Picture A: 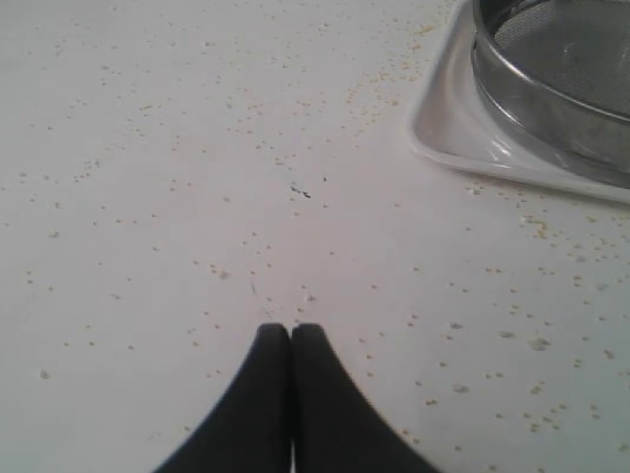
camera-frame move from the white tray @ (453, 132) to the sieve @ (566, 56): 7.5 cm right, 4.9 cm up and 1.9 cm forward
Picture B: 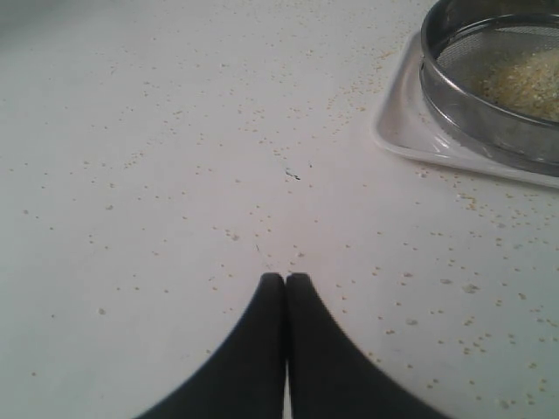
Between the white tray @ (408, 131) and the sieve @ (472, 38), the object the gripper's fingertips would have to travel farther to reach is the sieve.
